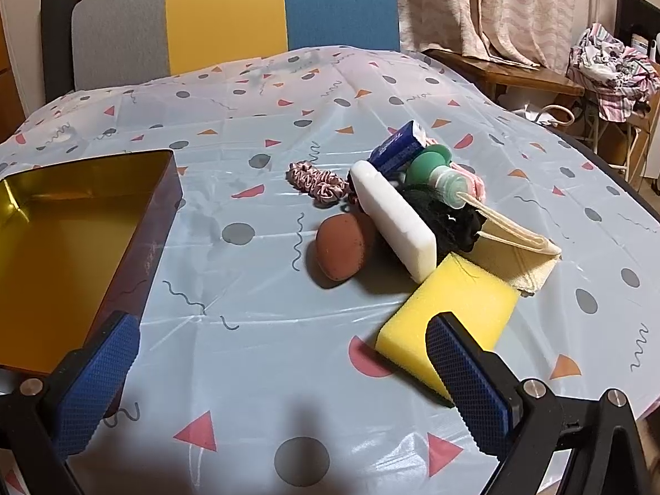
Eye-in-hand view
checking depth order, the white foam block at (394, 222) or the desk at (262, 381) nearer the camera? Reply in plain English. In the comparison between the white foam block at (394, 222) and the desk at (262, 381), the closer to the camera is the desk.
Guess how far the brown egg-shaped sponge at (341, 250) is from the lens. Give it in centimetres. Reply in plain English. The range from the camera to the brown egg-shaped sponge at (341, 250) is 25.5 cm.
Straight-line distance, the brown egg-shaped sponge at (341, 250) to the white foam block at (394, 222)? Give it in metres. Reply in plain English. The 3D distance between the brown egg-shaped sponge at (341, 250) and the white foam block at (394, 222) comes to 0.048 m.
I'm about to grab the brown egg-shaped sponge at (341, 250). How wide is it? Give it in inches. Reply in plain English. In reality, the brown egg-shaped sponge at (341, 250) is 1.7 in wide.
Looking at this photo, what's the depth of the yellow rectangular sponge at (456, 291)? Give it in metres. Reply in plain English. The depth of the yellow rectangular sponge at (456, 291) is 0.208 m.
